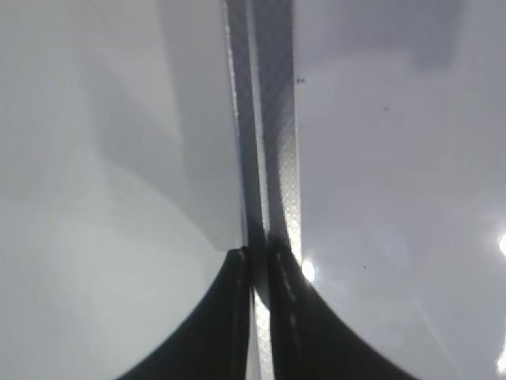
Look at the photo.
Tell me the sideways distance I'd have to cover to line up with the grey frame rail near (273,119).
Should be 3 mm to the right.
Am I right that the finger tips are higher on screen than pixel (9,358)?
Yes.
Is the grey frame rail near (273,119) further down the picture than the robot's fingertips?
No.
